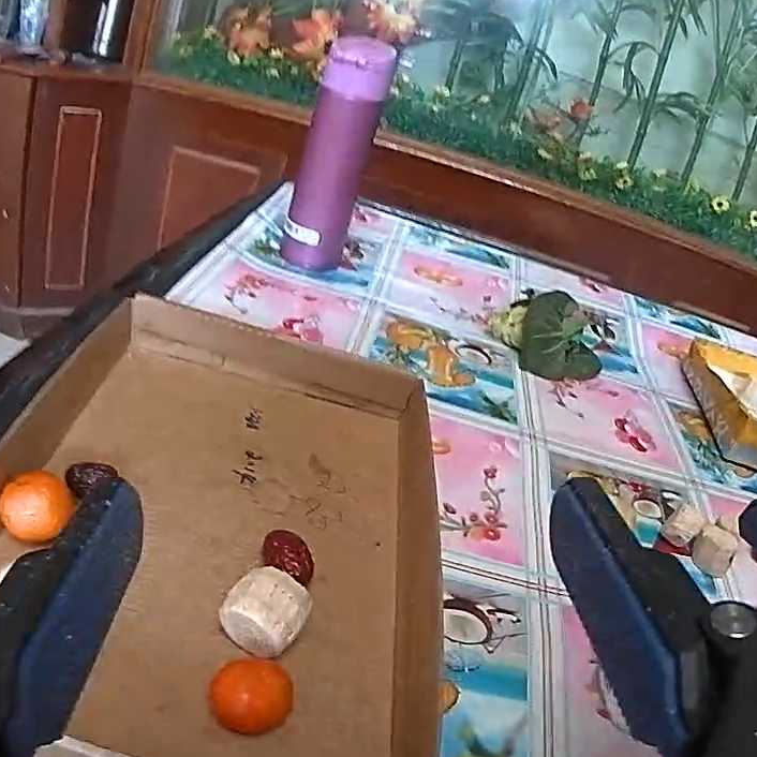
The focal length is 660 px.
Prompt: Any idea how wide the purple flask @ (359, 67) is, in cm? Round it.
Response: 6 cm

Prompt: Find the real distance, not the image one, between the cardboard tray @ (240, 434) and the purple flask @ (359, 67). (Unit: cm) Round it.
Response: 35 cm

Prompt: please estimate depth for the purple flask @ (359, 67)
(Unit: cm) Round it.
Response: 57 cm

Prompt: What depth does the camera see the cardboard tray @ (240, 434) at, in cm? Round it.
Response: 39 cm

